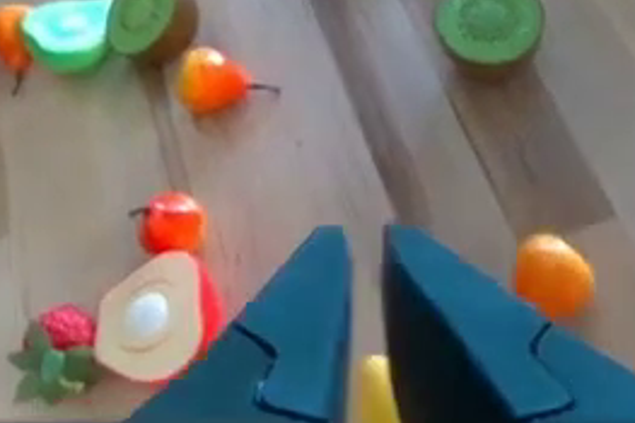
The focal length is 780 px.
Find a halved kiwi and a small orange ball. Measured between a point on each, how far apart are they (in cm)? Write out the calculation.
Halved kiwi: pixel (153, 22), depth ~ 39.8 cm
Small orange ball: pixel (556, 279), depth ~ 30.1 cm
Offset in the image plane ~ 20.6 cm
Depth offset = 39.8 - 30.1 = 9.7 cm
Distance = sqrt(offset in the image plane**2 + depth offset**2) = sqrt(20.6**2 + 9.7**2) = 22.8 cm
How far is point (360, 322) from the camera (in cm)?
33.1
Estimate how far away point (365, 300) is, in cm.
33.6
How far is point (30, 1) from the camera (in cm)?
47.2
